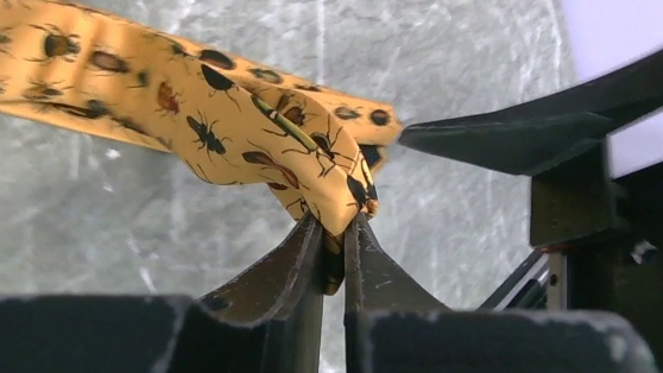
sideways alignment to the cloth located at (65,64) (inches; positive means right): -6
